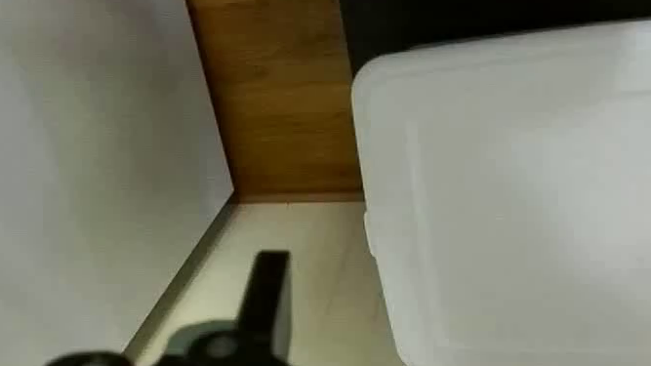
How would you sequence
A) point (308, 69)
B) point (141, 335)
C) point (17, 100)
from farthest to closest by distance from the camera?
point (308, 69)
point (141, 335)
point (17, 100)

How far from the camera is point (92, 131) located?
103.2 centimetres

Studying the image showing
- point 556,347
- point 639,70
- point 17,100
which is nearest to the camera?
point 639,70

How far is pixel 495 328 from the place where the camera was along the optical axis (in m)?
0.802

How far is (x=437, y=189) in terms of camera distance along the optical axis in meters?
0.735

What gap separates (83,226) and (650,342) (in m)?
0.735

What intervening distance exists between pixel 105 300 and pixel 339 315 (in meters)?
0.359

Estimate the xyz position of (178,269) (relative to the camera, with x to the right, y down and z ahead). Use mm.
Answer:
(-253, 150, 1236)

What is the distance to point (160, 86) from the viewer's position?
1.230 metres

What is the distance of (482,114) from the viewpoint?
26.94 inches

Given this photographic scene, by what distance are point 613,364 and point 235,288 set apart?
0.677 m

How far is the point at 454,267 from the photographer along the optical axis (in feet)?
2.548

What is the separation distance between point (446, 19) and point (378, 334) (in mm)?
529

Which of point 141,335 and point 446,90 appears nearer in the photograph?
point 446,90

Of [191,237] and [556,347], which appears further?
[191,237]

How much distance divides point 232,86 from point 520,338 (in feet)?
2.694

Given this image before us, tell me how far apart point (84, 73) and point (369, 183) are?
0.498 metres

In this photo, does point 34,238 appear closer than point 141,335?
Yes

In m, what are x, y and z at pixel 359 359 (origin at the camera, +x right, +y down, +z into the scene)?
(0.051, 0.262, 1.053)

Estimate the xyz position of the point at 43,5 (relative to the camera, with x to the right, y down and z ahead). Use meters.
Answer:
(-0.366, -0.231, 0.949)

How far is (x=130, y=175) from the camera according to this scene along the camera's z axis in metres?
1.120

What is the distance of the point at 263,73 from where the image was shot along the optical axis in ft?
4.544

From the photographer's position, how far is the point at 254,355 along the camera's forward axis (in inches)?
4.33
